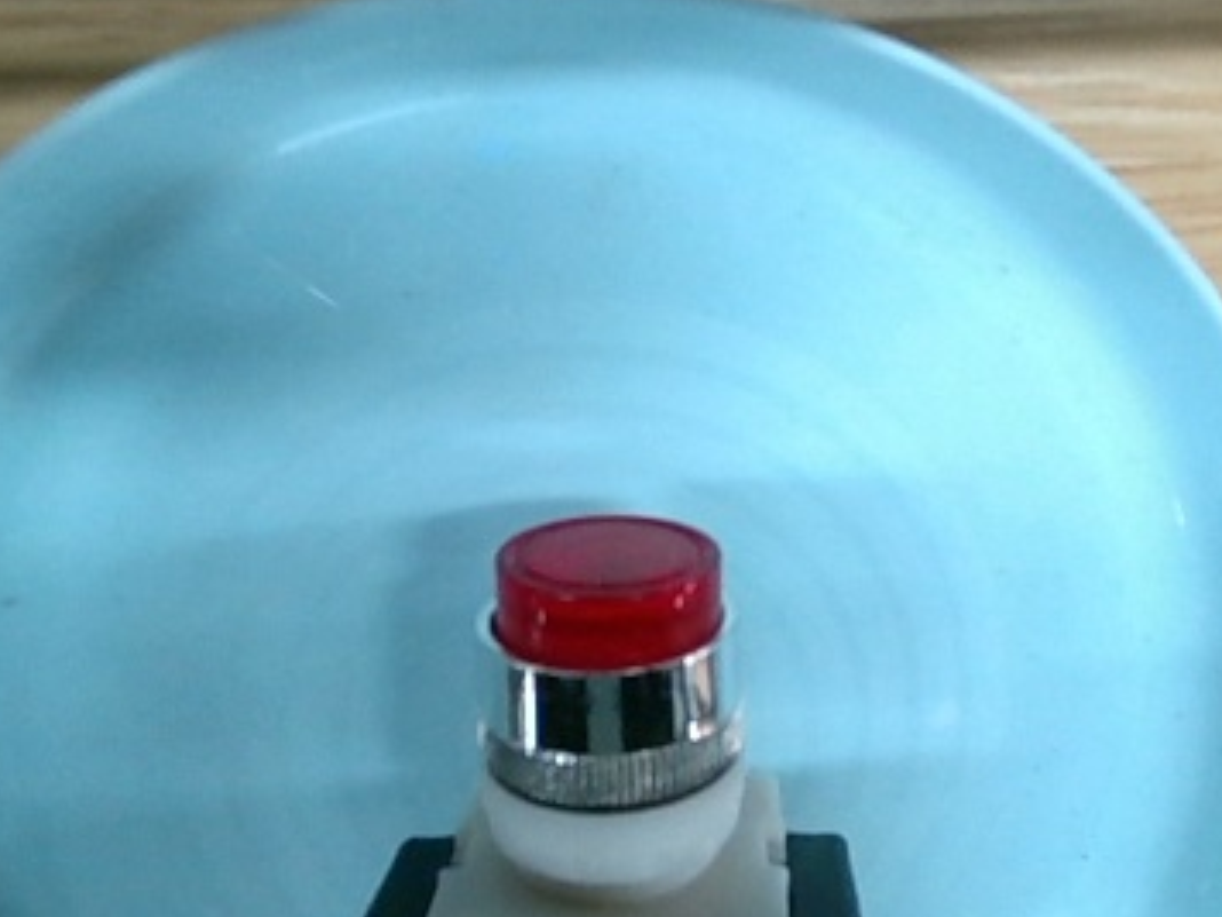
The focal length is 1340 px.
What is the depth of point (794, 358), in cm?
16.6
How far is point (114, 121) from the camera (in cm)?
13.5
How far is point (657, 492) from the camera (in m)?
0.17
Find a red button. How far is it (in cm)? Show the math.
Location: (602, 592)
Opposite edges: (499, 594), (722, 594)
Size in pixels = 722 - 499 = 223 px
Physical size: about 2.2 cm
Distance = focal length * physical size / size in pixels = 1340 * 2.2 / 223 = 13.2 cm
